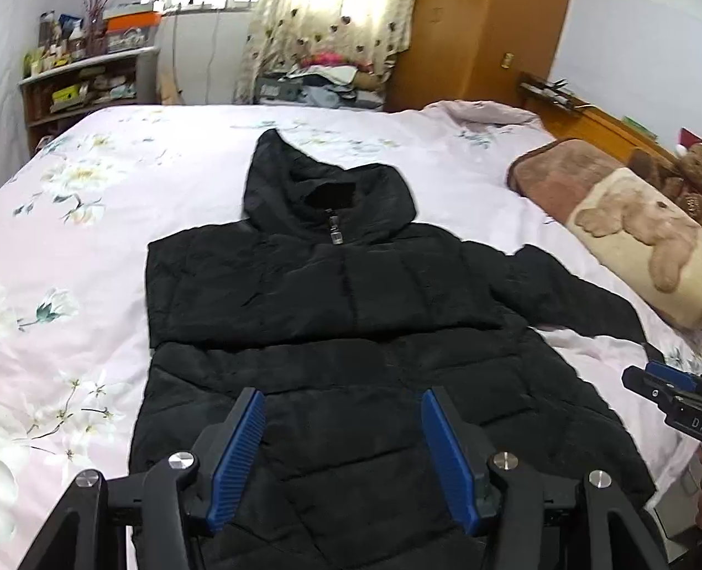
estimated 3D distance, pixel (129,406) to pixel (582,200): 1016 mm
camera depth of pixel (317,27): 1508 mm
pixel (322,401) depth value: 269 mm
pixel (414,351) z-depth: 341 mm
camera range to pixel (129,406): 245 mm
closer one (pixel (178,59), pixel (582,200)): Pixel (582,200)
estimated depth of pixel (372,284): 382 mm
